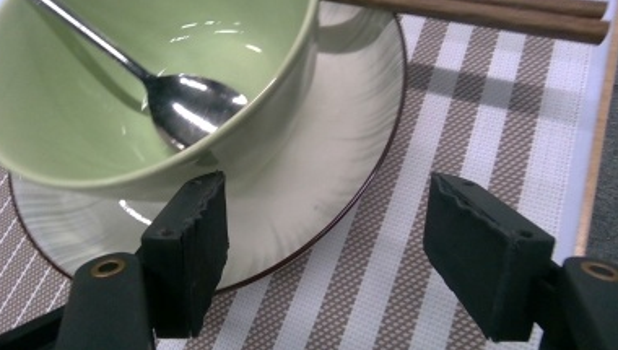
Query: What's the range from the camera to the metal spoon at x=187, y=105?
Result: Around 137 mm.
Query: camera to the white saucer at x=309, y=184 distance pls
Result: Around 145 mm.
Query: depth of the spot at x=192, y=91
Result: Around 138 mm.
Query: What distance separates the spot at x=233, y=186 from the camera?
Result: Around 152 mm.
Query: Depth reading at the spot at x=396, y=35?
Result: Around 139 mm.
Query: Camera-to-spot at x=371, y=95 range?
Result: Around 148 mm.
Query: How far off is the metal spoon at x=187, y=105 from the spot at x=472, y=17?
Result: Around 110 mm.
